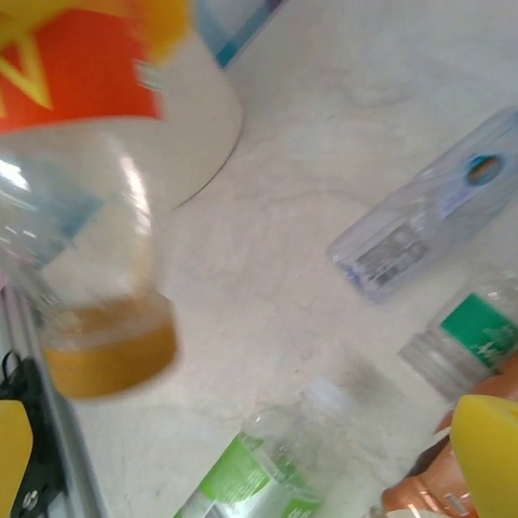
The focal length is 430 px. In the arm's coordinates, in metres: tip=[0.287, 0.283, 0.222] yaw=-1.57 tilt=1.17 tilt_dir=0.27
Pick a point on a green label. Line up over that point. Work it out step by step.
Green label: pixel (476, 324)
Spot straight below the gripper: (420, 502)
Gap right in the image ≈ 0.052 m
Gap up in the image ≈ 0.080 m
Image right, in the arm's axes = (cos(yaw), sin(yaw)) = (cos(-1.57), sin(-1.57)) = (0.001, -1.000)
Image up, in the arm's axes = (-sin(yaw), cos(yaw)) = (1.000, 0.001)
Move = gap right × image right + gap up × image up = 0.052 × (0.001, -1.000) + 0.080 × (1.000, 0.001) = (0.080, -0.052) m
Goal = tip + move = (0.287, 0.283) + (0.080, -0.052) = (0.367, 0.231) m
Distance to move = √(0.080² + (-0.052)²) = 0.095 m
Lined up to begin with (within 0.02 m)? 0.095 ≥ 0.02, so no
